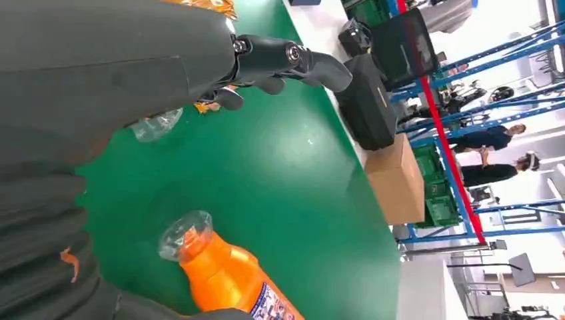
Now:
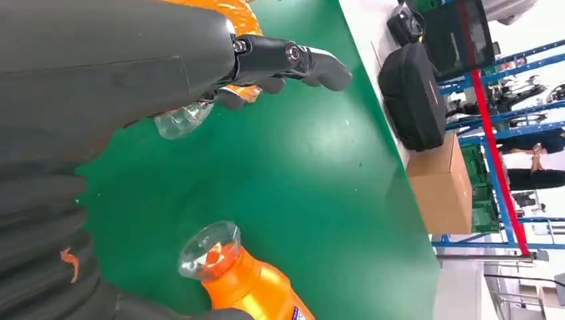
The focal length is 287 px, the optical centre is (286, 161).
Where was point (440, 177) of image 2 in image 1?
[393, 172]
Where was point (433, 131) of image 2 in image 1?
[384, 131]
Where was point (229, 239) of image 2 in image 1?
[202, 223]
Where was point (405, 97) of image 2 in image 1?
[357, 102]
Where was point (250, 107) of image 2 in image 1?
[215, 114]
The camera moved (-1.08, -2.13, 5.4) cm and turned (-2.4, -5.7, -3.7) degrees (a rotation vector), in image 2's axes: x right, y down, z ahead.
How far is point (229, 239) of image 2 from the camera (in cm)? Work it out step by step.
In image 1: (202, 223)
Lens distortion: small
Corrected for the turn = (202, 223) rotated by (2.4, 5.7, 3.7) degrees = (229, 205)
Parallax in y = 205 - 239 = -34 px
Pixels from centre = 205 - 161 = 44 px
Depth = (focal length * move down - pixels from centre * move ahead) / parallax = (287 * (-2.13) - 44 * 5.4) / (-34) = (-611.31 - 237.6) / (-34) = -848.91 / (-34) = 25.0 cm
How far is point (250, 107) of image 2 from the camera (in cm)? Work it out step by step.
In image 1: (215, 114)
Lens distortion: small
Corrected for the turn = (215, 114) rotated by (2.4, 5.7, 3.7) degrees = (248, 99)
Parallax in y = 99 - 107 = -8 px, too small to triangulate
Depth by eye ~ 37.4 cm
